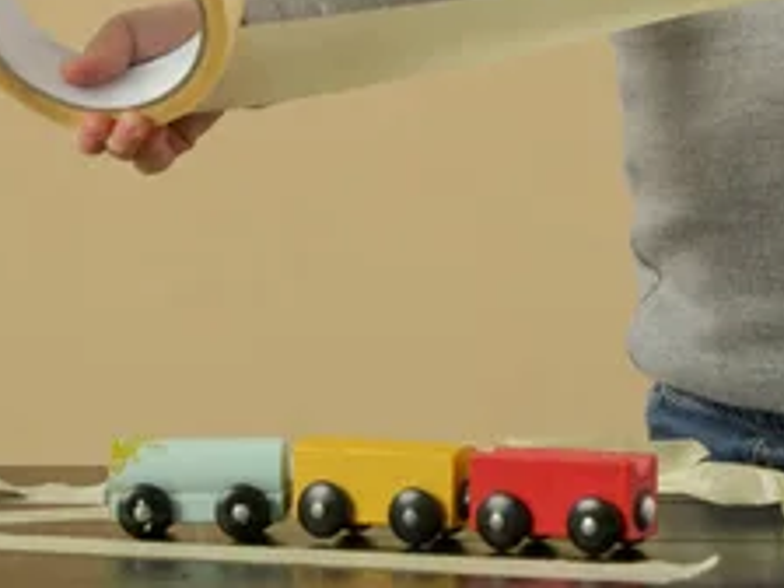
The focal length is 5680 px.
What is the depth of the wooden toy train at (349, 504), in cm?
192.8
